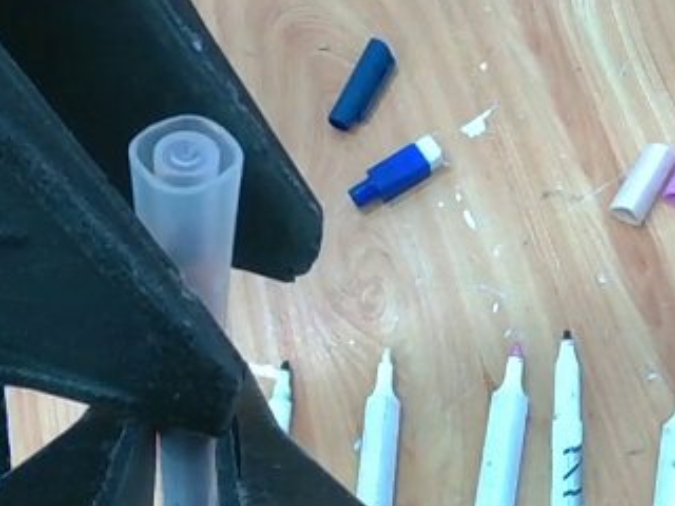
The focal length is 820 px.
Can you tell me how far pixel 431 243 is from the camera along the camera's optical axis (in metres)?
0.34

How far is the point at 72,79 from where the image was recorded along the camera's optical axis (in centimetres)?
12.6

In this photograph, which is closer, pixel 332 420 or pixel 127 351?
pixel 127 351

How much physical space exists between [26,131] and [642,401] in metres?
0.27

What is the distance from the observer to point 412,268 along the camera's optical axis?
337mm

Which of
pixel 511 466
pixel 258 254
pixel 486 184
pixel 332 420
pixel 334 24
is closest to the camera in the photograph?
pixel 258 254

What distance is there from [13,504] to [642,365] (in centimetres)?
27.3

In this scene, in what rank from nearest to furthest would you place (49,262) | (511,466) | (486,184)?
1. (49,262)
2. (511,466)
3. (486,184)

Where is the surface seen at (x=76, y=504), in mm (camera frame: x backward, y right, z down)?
(-79, -26, 25)

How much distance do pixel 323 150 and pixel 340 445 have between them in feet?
0.42

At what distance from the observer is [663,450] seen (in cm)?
29.6

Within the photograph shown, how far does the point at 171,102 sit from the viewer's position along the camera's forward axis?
0.410 feet

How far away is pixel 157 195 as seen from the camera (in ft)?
0.33

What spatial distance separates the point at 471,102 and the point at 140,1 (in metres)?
0.26

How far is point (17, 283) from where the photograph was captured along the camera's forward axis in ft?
0.32

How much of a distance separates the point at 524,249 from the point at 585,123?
59mm

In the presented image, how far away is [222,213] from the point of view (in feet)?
0.34

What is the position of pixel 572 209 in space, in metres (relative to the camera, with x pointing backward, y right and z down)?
(-0.336, 0.090, -0.017)

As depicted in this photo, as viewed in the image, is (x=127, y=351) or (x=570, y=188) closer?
(x=127, y=351)

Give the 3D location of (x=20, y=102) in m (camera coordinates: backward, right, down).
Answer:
(-0.087, -0.035, -0.017)

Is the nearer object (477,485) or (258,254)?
(258,254)

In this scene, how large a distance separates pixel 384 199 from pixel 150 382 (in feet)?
0.82

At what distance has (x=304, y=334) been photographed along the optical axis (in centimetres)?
33.5
